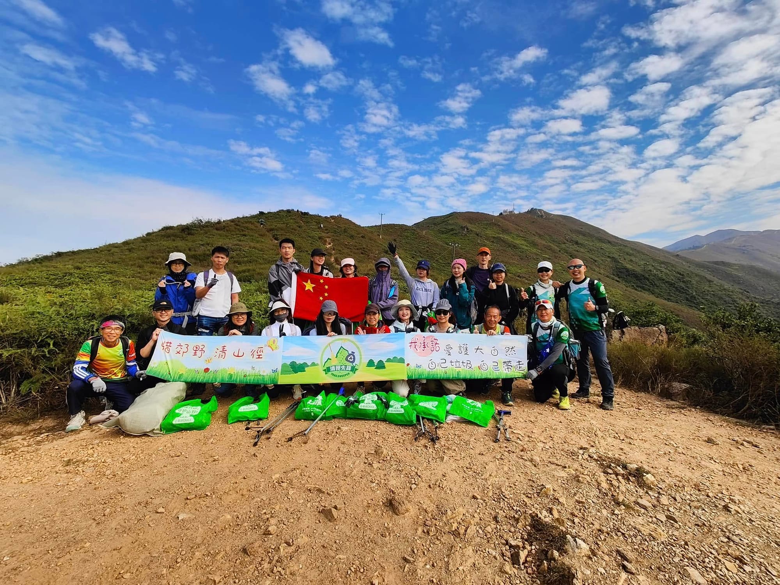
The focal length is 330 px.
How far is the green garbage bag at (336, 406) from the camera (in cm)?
467.2
